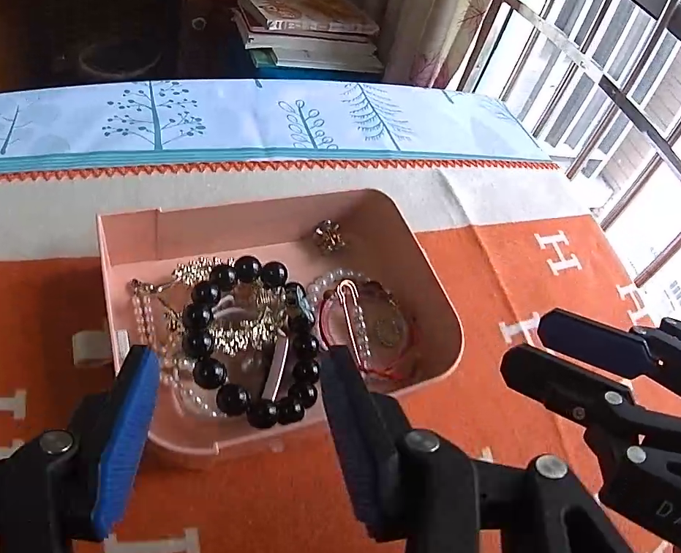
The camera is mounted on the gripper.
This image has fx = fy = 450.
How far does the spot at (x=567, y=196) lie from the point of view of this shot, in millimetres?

It's roughly 446 mm from the lens.

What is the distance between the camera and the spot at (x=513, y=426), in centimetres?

27.1 cm or so.

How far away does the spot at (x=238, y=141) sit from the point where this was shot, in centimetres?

34.4 cm from the camera.

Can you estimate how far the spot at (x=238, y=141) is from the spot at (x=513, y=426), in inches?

Somewhere around 11.7 in.

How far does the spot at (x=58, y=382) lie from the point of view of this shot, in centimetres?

20.0 cm.

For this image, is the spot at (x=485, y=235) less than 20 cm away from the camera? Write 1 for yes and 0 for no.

0

